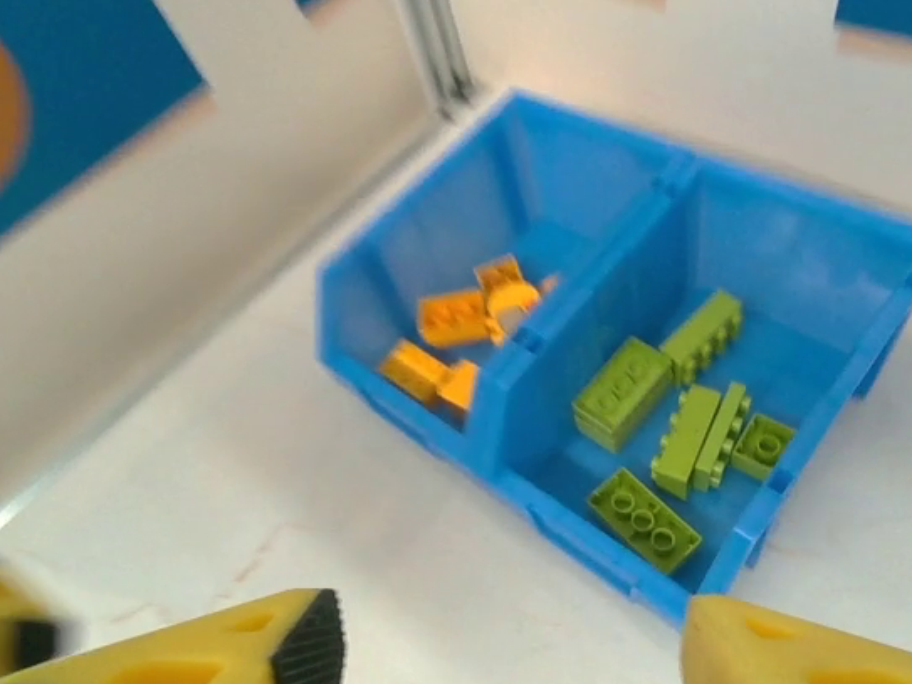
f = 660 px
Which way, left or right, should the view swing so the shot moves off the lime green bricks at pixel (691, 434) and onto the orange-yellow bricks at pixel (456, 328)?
left
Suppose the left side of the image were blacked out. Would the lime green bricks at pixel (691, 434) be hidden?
no
